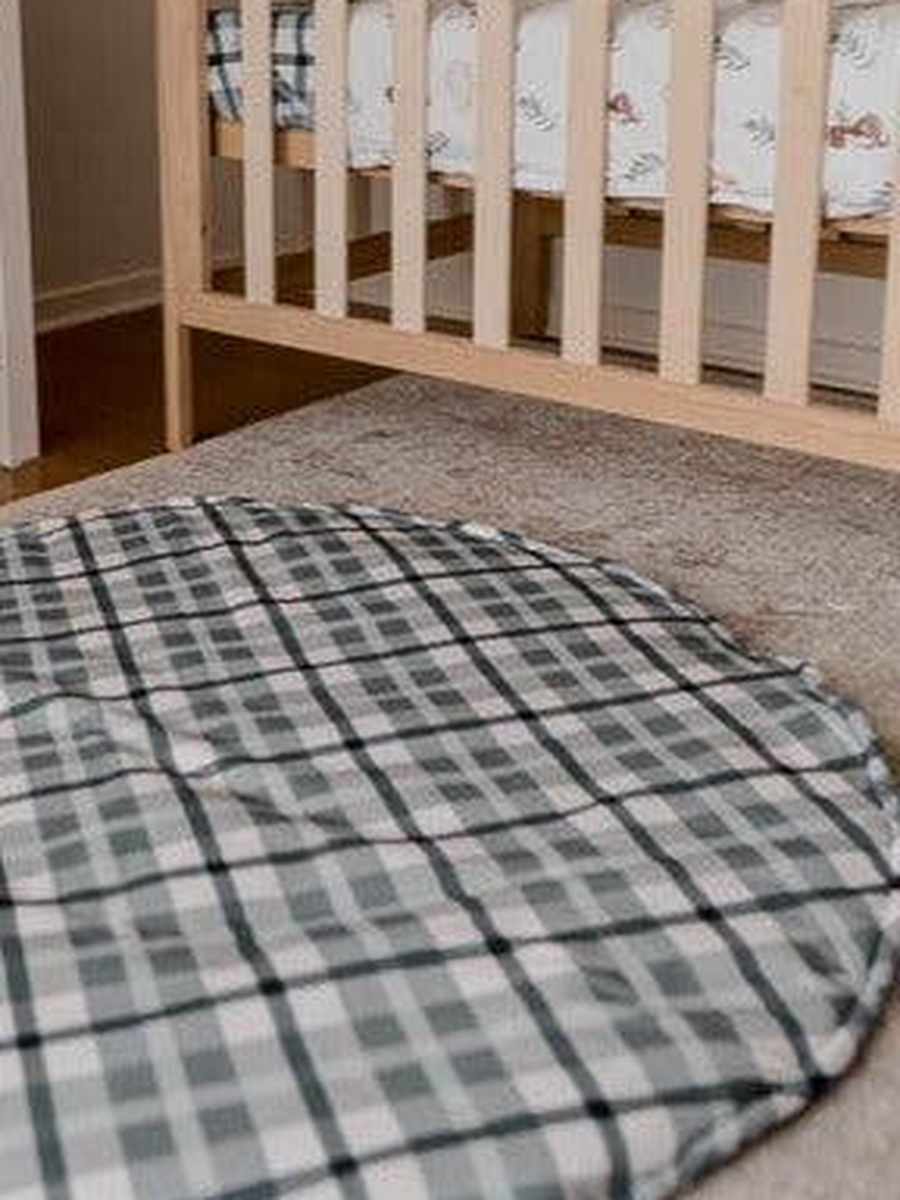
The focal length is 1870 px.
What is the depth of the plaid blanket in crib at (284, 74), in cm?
196.6
